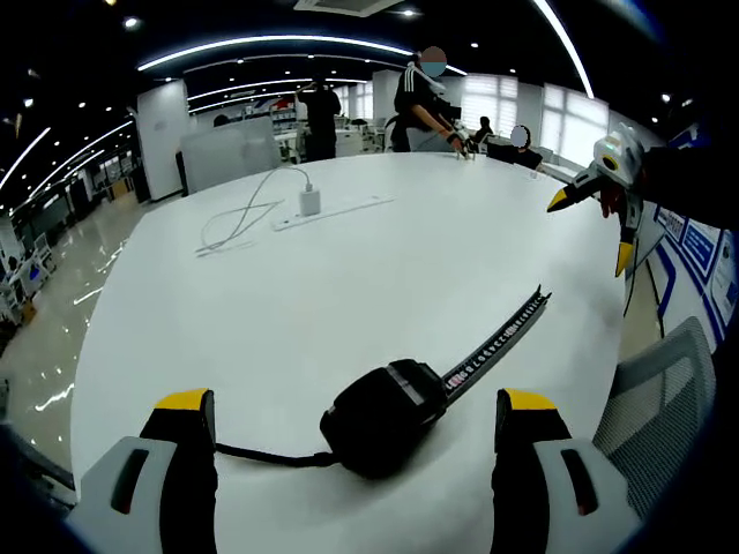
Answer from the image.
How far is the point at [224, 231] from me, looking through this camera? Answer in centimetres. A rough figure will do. 47 centimetres
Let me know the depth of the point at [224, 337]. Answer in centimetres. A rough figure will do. 25 centimetres
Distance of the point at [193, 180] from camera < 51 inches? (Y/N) Y
